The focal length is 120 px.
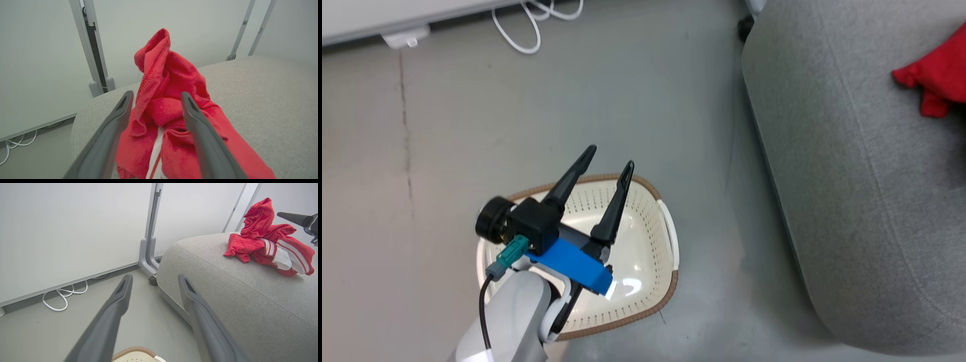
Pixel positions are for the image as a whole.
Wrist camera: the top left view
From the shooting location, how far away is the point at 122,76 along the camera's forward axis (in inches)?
26.69

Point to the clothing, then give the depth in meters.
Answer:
[171,82], 0.153 meters

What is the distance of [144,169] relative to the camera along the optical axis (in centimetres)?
14.0

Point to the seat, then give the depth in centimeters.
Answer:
[261,87], 38.0 centimeters

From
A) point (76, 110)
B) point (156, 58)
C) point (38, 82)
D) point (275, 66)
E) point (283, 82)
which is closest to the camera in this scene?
point (156, 58)

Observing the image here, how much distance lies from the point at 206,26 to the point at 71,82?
2.712 ft

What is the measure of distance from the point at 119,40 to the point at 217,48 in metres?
0.752

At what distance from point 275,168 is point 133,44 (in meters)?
0.634

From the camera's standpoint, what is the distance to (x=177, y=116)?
13.5cm

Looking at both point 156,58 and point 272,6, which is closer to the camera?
point 156,58

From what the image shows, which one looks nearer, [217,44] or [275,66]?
[275,66]

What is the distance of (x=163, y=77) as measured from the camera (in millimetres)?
144

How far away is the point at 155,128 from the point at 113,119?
3.48 inches

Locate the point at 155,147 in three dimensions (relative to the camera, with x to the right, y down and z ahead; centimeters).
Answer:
(-0.3, 7.1, 14.7)

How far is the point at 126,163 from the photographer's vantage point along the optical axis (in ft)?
0.477

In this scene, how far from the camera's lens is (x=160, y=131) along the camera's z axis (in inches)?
5.97

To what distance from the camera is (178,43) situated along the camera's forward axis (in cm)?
73.4

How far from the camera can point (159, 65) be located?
0.416 feet

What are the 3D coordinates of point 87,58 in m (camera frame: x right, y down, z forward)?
(-0.314, -0.133, 0.534)
